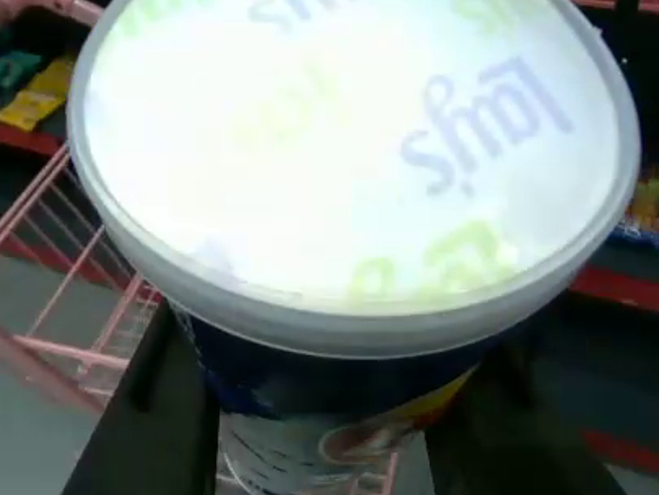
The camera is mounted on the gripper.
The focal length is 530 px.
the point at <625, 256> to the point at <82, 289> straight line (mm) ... 1167
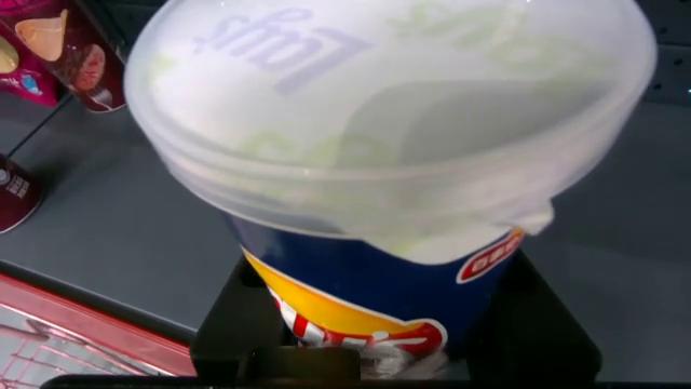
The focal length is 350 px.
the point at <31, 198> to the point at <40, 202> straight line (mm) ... 12
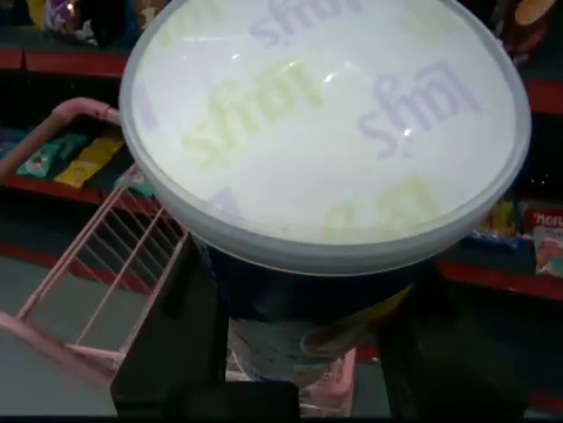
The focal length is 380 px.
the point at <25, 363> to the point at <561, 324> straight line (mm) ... 1674
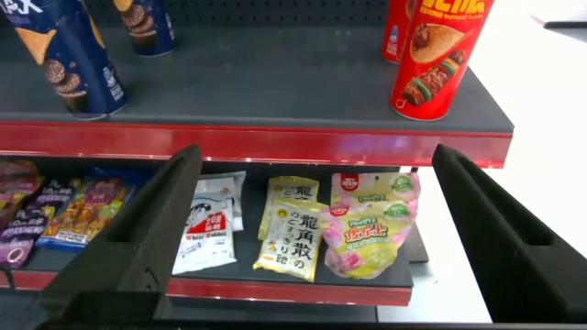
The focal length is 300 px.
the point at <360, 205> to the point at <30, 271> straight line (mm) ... 720
